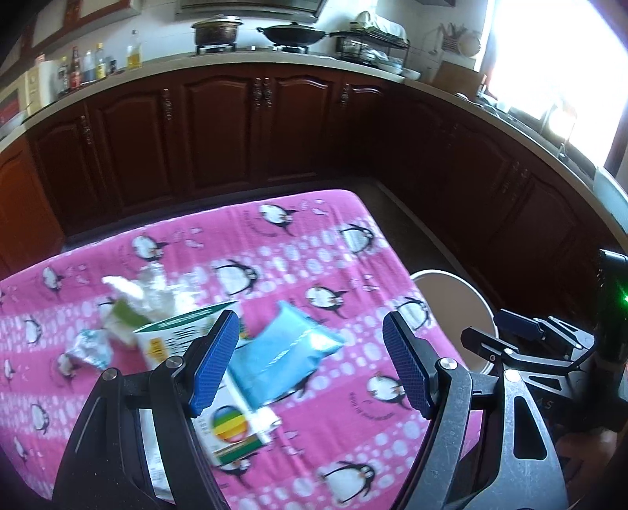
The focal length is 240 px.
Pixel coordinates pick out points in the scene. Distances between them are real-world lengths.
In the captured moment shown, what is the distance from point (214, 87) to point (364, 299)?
101.3cm

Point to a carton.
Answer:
(220, 399)

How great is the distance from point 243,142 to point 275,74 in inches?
14.31

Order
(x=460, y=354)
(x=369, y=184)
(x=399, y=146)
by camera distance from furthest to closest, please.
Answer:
1. (x=369, y=184)
2. (x=399, y=146)
3. (x=460, y=354)

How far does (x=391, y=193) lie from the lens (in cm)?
147.4

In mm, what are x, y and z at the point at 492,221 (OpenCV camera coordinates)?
(824, -161, 864)

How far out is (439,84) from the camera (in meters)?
1.272

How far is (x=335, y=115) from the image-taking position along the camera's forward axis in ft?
3.659

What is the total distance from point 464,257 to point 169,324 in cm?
126.9

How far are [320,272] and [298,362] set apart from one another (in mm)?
150

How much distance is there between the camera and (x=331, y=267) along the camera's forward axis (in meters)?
0.344

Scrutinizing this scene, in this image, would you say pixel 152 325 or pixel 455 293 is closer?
pixel 152 325

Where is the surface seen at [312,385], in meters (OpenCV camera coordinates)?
(0.002, 0.138, 0.235)

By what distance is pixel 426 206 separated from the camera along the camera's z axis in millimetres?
1241

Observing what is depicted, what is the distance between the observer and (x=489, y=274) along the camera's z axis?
3.050ft

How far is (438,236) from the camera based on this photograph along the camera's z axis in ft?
3.976

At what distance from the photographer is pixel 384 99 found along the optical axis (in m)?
1.128

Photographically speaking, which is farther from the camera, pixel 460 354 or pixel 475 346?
pixel 460 354

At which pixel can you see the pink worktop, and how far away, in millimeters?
[314,243], 356 millimeters
